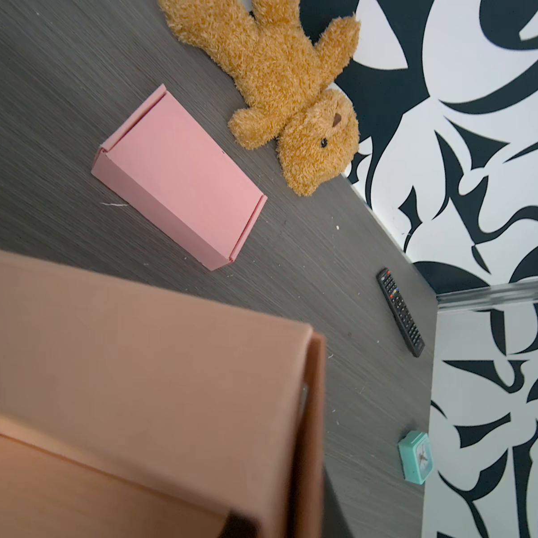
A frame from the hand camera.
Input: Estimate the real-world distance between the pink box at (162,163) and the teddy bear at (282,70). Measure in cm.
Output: approx. 21.5 centimetres
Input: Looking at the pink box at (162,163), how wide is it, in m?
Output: approx. 0.108 metres
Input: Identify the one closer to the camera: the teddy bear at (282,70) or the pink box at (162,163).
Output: the pink box
